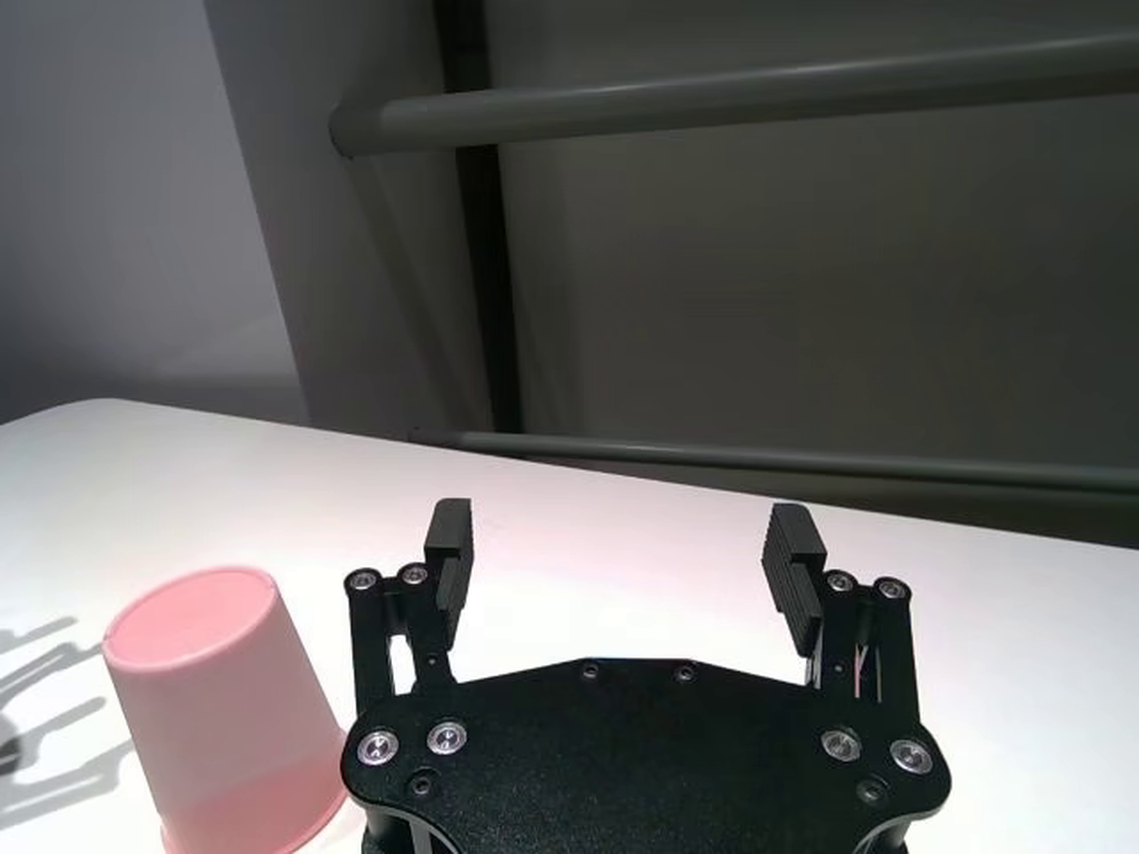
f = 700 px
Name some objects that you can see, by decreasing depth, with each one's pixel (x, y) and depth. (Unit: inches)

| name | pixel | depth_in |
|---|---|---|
| gray metal rail | [1081, 479] | 25.1 |
| gray metal rail | [1102, 63] | 19.5 |
| pink plastic cup | [237, 739] | 8.4 |

